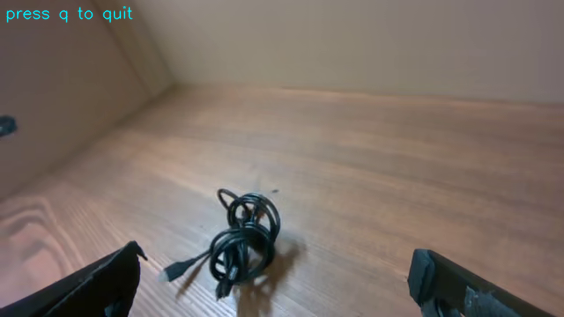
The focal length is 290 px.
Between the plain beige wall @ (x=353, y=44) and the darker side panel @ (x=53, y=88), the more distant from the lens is the darker side panel.
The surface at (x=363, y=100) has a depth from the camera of 619 millimeters.
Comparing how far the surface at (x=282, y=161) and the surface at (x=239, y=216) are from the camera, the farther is the surface at (x=282, y=161).
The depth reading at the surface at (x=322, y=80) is 689 millimeters.
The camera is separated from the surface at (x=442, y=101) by 542 millimeters.
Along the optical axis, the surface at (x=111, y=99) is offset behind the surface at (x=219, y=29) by 131 millimeters.
